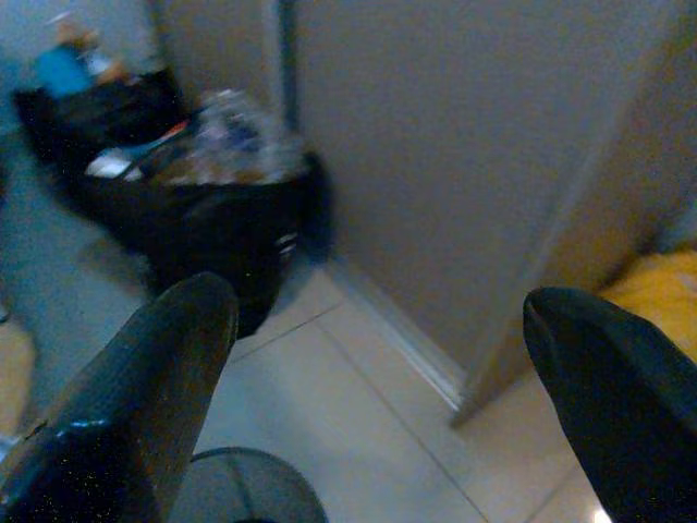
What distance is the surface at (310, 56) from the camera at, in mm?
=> 819 mm
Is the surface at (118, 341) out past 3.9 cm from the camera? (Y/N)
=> Y
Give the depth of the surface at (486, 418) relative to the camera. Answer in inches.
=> 32.9 in
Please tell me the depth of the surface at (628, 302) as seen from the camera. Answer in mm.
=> 807 mm
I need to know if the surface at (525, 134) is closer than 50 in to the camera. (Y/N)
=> Y
